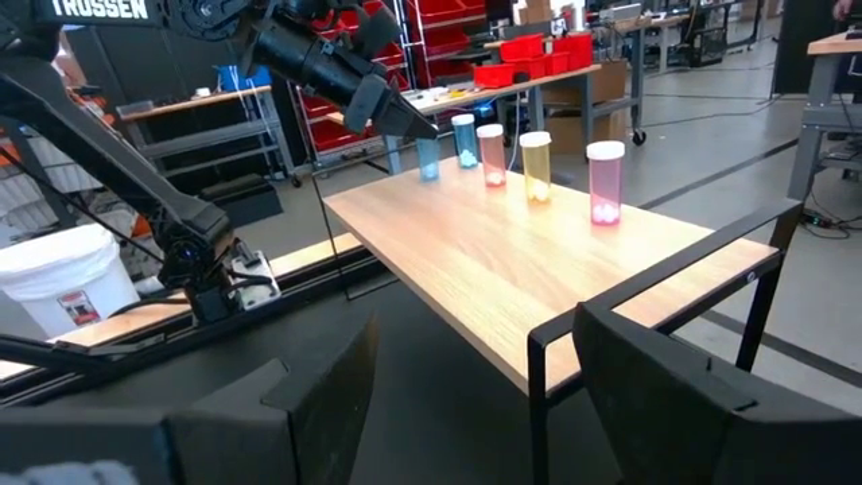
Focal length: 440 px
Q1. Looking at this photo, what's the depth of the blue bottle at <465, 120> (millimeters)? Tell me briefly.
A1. 521 mm.

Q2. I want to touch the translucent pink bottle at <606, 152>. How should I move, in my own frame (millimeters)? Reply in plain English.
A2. Should be 119 mm to the right, 6 mm up and 231 mm forward.

